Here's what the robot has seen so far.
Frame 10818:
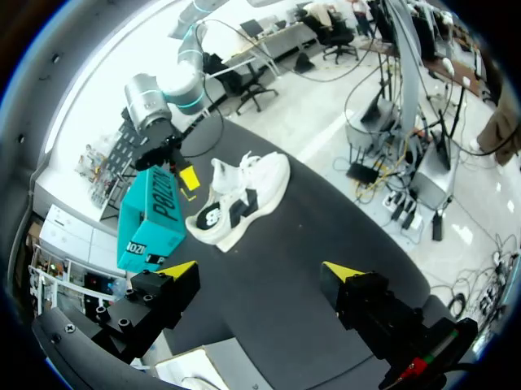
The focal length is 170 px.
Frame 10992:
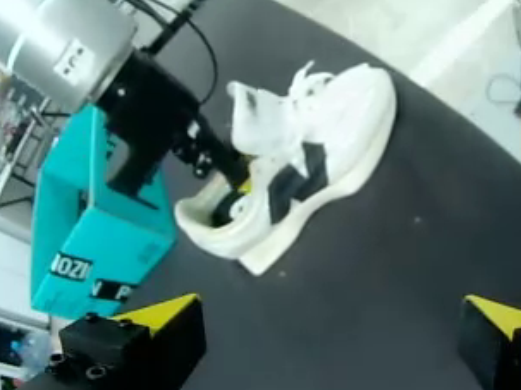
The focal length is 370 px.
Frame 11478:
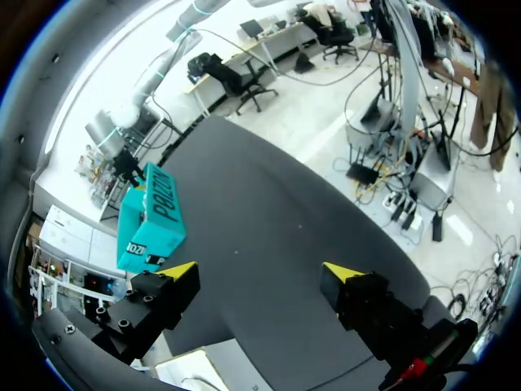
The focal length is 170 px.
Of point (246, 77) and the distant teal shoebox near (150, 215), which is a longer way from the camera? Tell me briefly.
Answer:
Point (246, 77) lies farther out.
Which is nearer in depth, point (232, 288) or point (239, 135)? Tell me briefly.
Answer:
Should be point (232, 288).
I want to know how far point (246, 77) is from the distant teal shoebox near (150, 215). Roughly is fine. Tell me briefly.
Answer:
That's roughly 2297 mm.
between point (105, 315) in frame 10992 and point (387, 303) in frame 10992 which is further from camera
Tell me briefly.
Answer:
Point (105, 315) in frame 10992 is more distant.
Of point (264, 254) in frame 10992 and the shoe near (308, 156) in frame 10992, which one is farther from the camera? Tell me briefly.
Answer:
Point (264, 254) in frame 10992, it's more distant.
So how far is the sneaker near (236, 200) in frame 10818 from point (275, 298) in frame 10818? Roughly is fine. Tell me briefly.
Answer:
223 mm or so.
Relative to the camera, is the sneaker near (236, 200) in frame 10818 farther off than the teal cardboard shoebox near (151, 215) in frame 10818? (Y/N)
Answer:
N
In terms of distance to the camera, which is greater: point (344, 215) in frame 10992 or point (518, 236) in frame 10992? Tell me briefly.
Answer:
Point (344, 215) in frame 10992, by depth.
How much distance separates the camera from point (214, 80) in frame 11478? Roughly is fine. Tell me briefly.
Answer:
Approximately 2576 mm.
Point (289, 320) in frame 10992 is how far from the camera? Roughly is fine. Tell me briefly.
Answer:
Somewhere near 389 mm.
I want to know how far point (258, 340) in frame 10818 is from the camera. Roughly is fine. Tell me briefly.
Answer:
275 mm, roughly.
